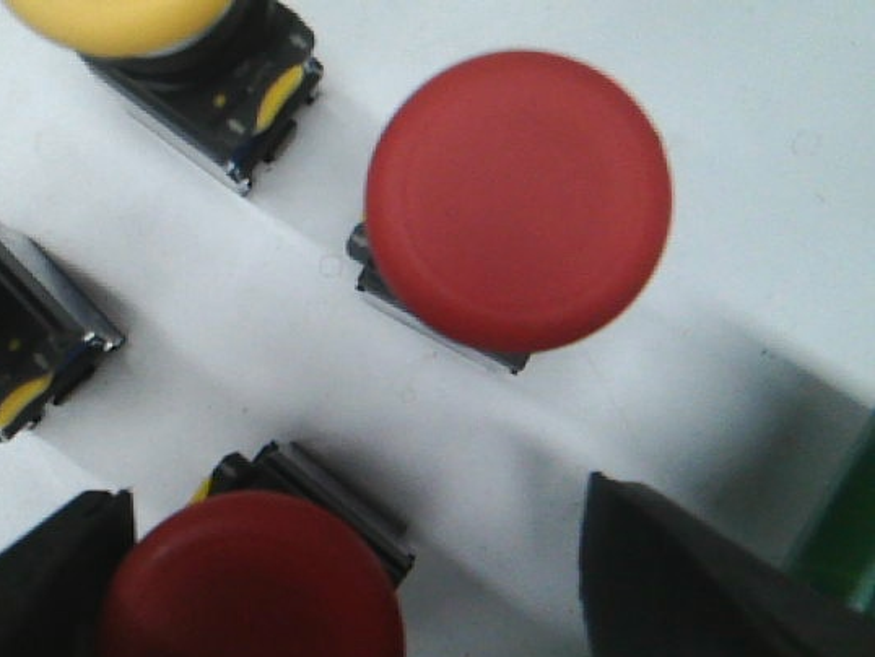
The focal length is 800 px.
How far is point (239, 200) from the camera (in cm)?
17.7
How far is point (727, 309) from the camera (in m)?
0.17
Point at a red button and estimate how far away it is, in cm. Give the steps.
Pixel: (519, 194)
Opposite edges: (366, 202), (670, 202)
Apparent size = 670 − 366 = 304 px
Real size ≈ 3.8 cm
Depth = focal length × real size ÷ apparent size = 800 × 3.8 ÷ 304 = 10.0 cm
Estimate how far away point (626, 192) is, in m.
0.10
